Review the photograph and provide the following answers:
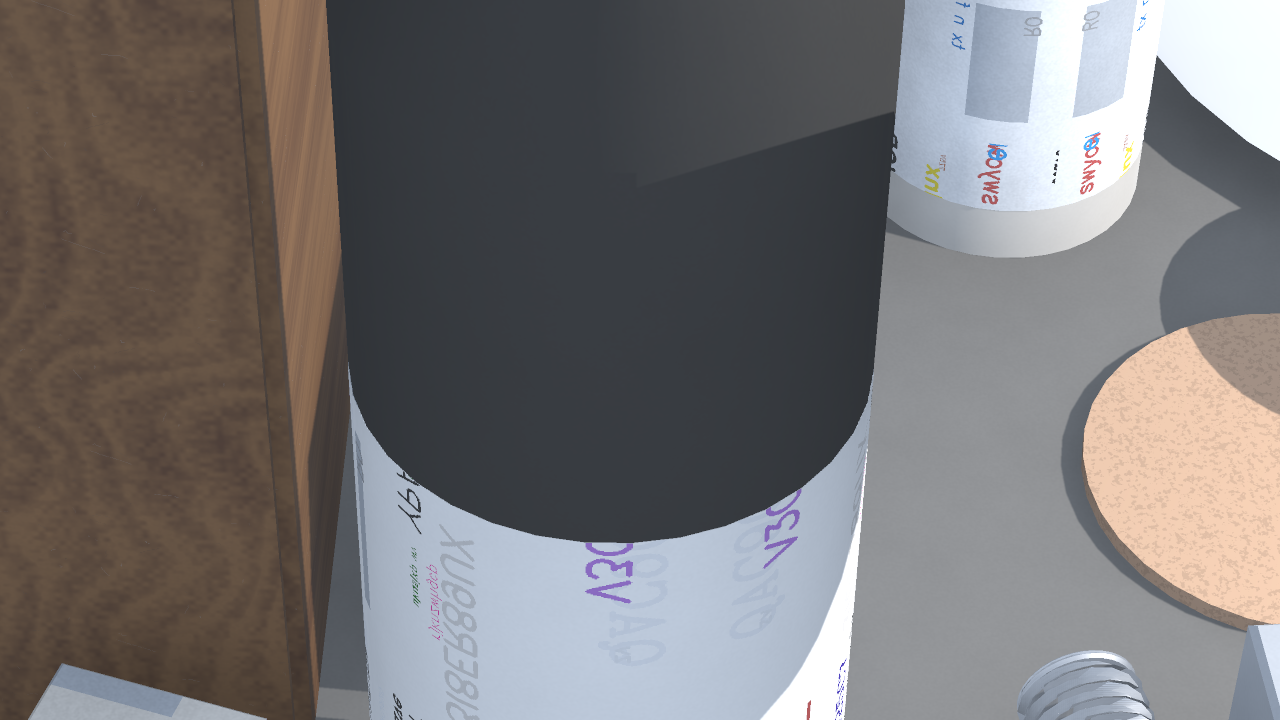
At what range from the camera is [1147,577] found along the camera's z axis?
0.748 metres

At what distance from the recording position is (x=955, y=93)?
2.602ft

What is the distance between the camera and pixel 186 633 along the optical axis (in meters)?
0.687

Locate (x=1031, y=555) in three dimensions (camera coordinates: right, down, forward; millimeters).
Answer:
(86, 43, 753)

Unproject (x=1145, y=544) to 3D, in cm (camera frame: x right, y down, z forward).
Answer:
(11.1, 4.0, 75.1)

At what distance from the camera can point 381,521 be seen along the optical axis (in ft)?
1.873

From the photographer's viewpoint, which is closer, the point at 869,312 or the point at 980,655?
the point at 869,312

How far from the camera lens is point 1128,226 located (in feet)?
2.731

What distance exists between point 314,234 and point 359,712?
0.339 ft

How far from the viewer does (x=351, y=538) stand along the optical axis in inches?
29.69

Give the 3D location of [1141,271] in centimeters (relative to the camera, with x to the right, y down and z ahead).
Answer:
(12.0, -2.1, 82.1)

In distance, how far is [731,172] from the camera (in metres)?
0.493

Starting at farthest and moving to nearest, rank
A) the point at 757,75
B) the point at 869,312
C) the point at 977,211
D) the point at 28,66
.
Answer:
the point at 977,211
the point at 28,66
the point at 869,312
the point at 757,75

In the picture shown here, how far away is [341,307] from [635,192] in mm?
272

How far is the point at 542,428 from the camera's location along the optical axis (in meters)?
0.526

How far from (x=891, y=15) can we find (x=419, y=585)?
0.129 m

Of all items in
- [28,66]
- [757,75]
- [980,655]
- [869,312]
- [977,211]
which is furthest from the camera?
[977,211]

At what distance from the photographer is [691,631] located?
56.0cm

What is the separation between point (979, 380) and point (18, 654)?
23.4 centimetres

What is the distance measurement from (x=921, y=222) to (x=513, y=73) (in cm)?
34.8
